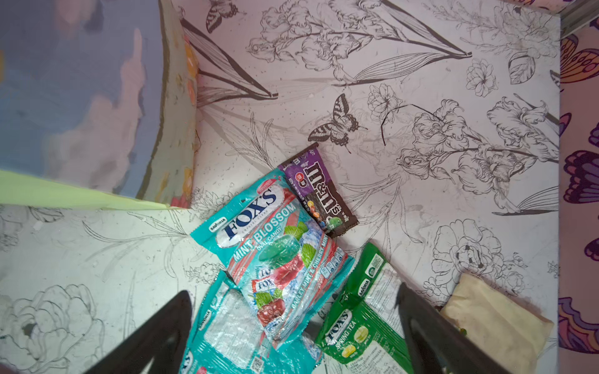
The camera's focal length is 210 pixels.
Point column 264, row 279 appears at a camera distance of 257mm.
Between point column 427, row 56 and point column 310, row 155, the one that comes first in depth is point column 310, row 155.
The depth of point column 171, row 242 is 281mm.
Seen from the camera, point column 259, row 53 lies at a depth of 330mm.
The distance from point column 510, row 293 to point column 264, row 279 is 347mm.
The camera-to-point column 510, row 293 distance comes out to 299mm.
